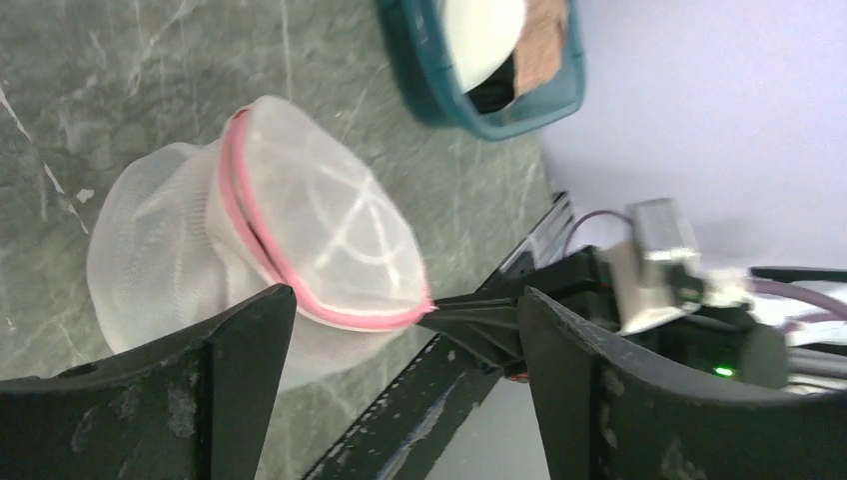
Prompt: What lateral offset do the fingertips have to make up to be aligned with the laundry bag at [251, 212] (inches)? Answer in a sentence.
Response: For the fingers to line up with the laundry bag at [251, 212], the hand should shift 3 inches left.

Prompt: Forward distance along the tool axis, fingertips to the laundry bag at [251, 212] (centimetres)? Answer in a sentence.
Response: In the pointing direction, the distance still to close between the jaws and the laundry bag at [251, 212] is 5 centimetres.

